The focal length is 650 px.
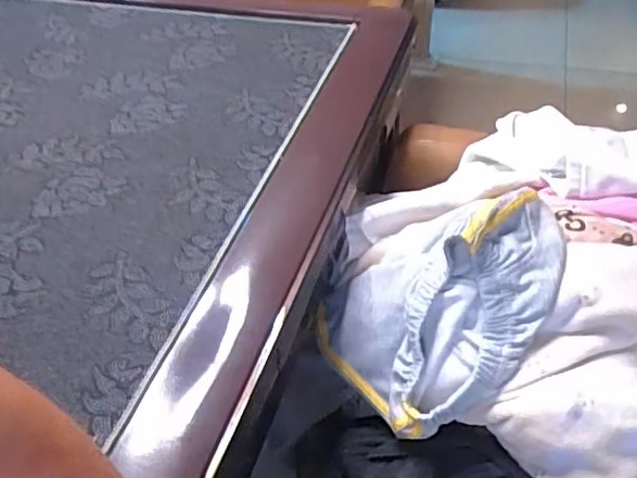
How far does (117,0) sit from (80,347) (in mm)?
790

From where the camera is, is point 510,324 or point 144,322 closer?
point 144,322

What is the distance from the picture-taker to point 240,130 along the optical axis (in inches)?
32.83

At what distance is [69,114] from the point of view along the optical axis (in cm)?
87.2

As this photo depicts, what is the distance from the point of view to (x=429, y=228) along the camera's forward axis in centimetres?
78.0

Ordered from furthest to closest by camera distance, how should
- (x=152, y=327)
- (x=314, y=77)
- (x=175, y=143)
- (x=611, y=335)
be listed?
1. (x=314, y=77)
2. (x=175, y=143)
3. (x=611, y=335)
4. (x=152, y=327)

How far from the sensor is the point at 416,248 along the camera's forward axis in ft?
2.461

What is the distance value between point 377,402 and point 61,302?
354mm

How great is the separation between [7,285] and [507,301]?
0.503 metres

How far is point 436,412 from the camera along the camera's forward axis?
2.108 ft

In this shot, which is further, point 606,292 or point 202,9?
point 202,9

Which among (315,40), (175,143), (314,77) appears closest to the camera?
(175,143)

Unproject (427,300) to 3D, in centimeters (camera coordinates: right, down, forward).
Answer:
(11.2, 6.3, 67.6)

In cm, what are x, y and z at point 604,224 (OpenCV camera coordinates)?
(32.5, -1.7, 74.8)

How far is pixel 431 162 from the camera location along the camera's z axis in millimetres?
1024

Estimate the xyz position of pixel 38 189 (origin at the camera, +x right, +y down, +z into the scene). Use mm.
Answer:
(-331, -58, 760)

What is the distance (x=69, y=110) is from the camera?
34.57 inches

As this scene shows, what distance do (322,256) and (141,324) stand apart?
0.260m

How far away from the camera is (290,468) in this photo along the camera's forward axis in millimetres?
937

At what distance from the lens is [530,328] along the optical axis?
656mm

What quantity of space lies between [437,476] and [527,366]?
0.475 feet

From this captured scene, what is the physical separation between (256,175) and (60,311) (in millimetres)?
267

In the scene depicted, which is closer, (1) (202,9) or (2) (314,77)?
(2) (314,77)
